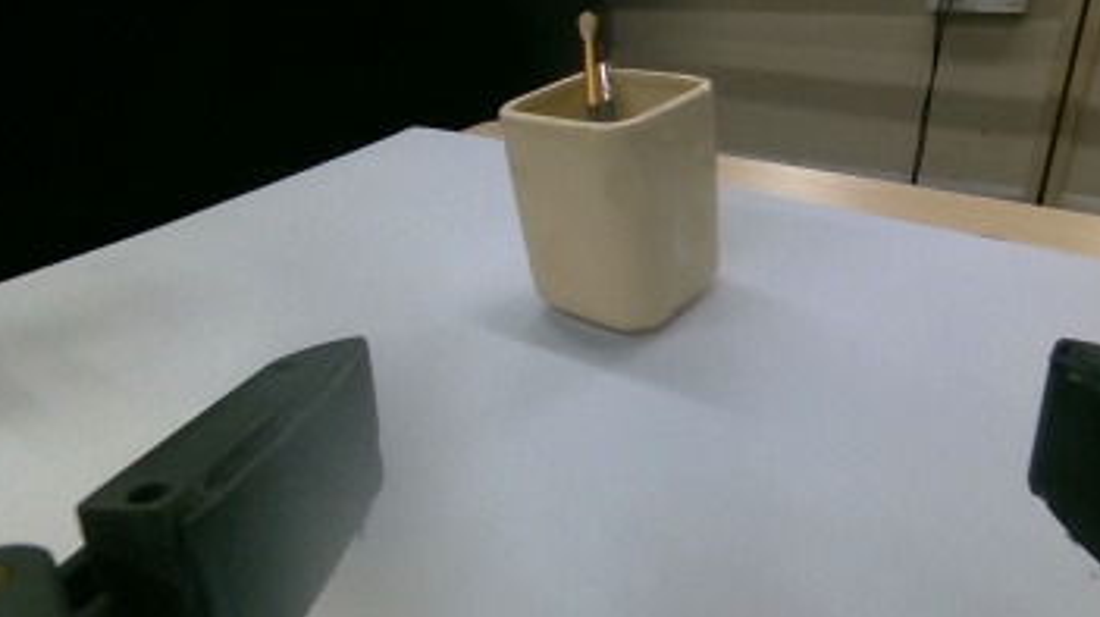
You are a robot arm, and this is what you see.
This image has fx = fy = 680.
**Question:** the cup seen at (612, 180), width
(in centimeters) Answer in a sentence.
**Answer:** Side to side, the width of the cup seen at (612, 180) is about 9.7 cm.

**Question:** Find the distance between the cup seen at (612, 180) and the camera. (in centimeters) Answer in a sentence.
**Answer:** By my estimate, the cup seen at (612, 180) is 29.3 cm from the camera.

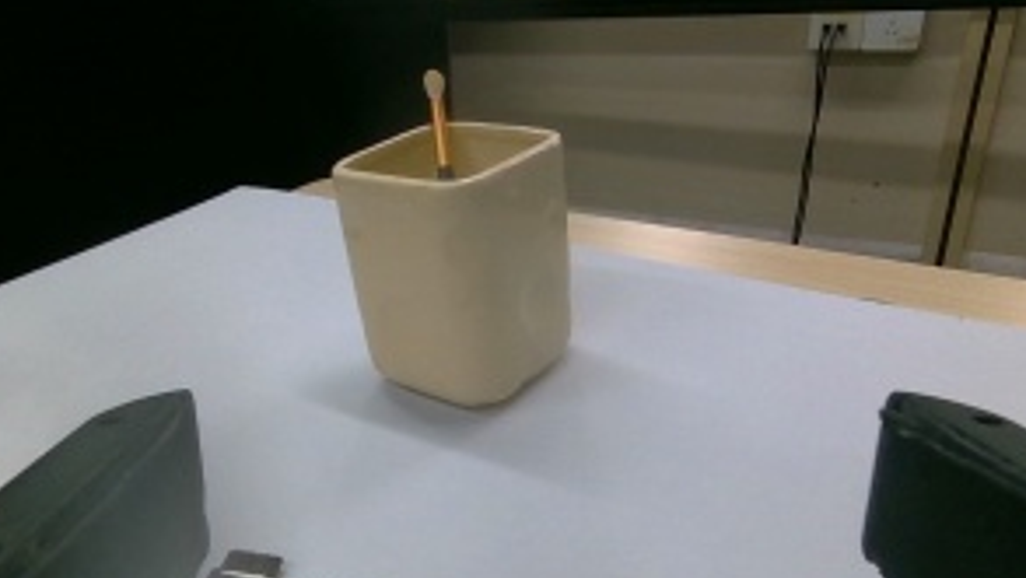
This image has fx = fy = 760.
**Question:** the cream square-sided ceramic cup seen at (456, 243), width
(in centimeters) Answer in a sentence.
**Answer:** Side to side, the width of the cream square-sided ceramic cup seen at (456, 243) is about 9.5 cm.

**Question:** Find the distance between the makeup brush seen at (435, 89) and the camera. (in centimeters) Answer in a sentence.
**Answer:** By my estimate, the makeup brush seen at (435, 89) is 36.8 cm from the camera.

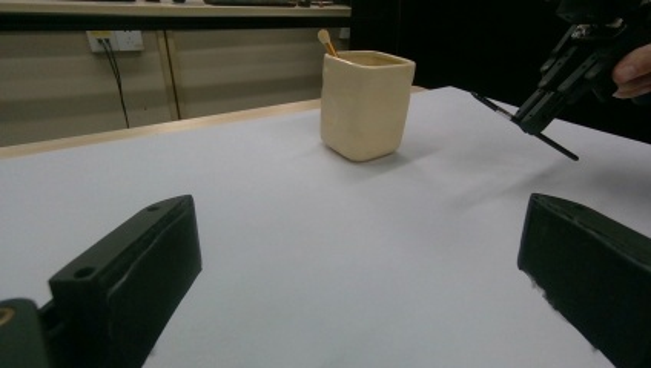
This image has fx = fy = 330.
**Question:** the cream square cup seen at (367, 75), width
(in centimeters) Answer in a sentence.
**Answer:** Side to side, the width of the cream square cup seen at (367, 75) is about 9.8 cm.

**Question:** Find the distance between the cream square cup seen at (367, 75) and the camera. (in centimeters) Answer in a sentence.
**Answer:** By my estimate, the cream square cup seen at (367, 75) is 33.2 cm from the camera.

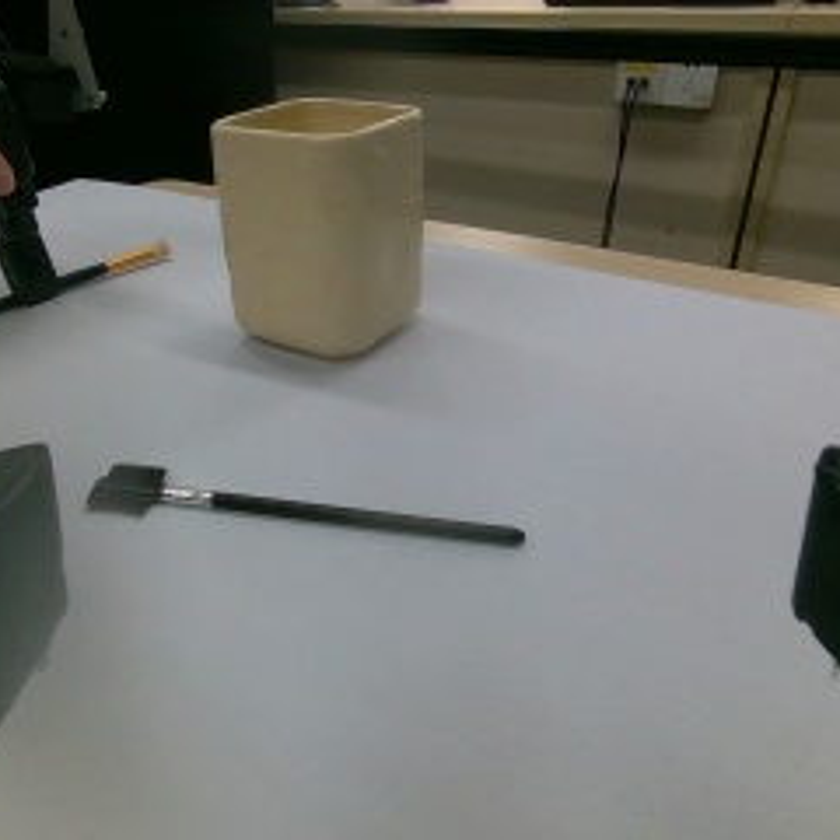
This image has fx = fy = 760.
**Question:** Find the distance between the brush seen at (131, 488) and the camera. (in centimeters) Answer in a sentence.
**Answer:** By my estimate, the brush seen at (131, 488) is 29.4 cm from the camera.

